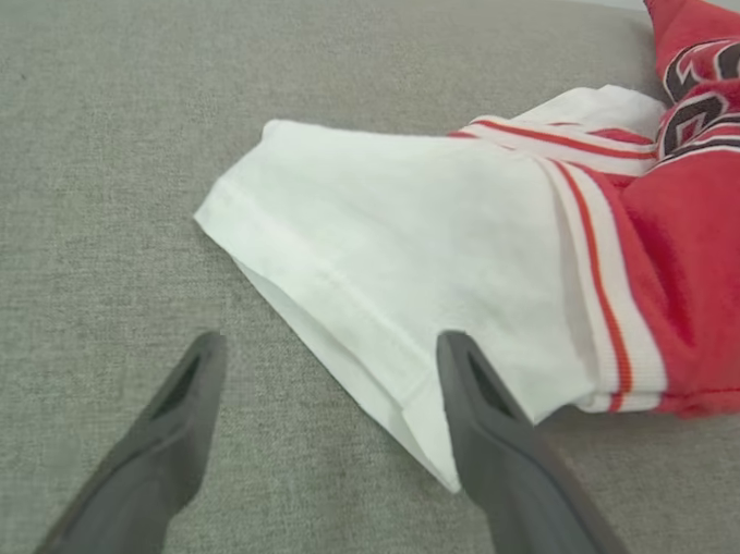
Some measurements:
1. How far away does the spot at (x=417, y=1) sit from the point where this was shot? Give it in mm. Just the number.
348
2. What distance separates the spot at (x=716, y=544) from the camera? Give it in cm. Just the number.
16
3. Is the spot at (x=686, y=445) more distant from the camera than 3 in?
yes
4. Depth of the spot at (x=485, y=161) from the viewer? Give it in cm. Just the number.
15
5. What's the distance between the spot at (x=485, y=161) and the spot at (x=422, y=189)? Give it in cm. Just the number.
2
